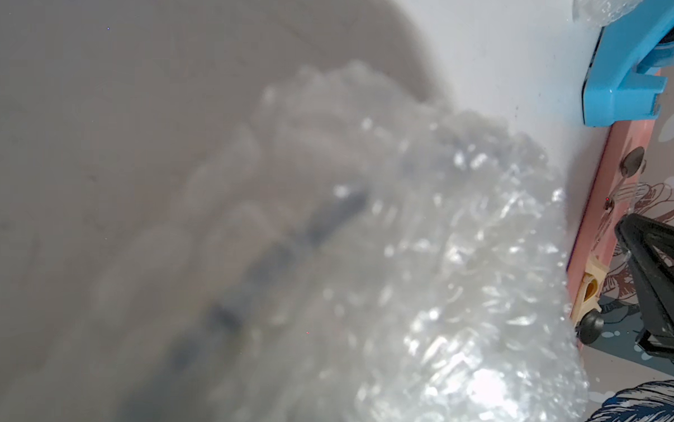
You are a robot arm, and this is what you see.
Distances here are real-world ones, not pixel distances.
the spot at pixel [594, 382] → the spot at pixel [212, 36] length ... 817 millimeters.
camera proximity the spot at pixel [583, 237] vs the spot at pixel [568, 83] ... The spot at pixel [568, 83].
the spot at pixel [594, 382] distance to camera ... 661 millimeters.
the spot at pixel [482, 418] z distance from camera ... 105 millimeters.
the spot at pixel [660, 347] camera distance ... 288 millimeters.
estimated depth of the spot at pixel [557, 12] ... 206 millimeters.
